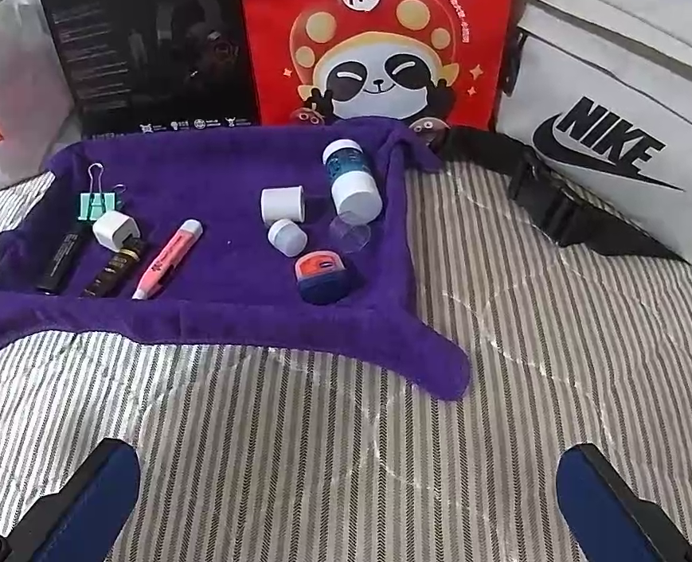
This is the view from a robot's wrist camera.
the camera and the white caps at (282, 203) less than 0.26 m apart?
no

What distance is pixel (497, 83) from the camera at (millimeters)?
The depth is 418 mm.

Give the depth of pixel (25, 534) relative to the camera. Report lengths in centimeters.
It's 6.4 cm away.

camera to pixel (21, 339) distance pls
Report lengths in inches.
Around 13.4 in.

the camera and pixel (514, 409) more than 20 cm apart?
yes

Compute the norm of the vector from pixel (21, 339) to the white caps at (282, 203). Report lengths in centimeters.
Best guess: 24.7 cm.

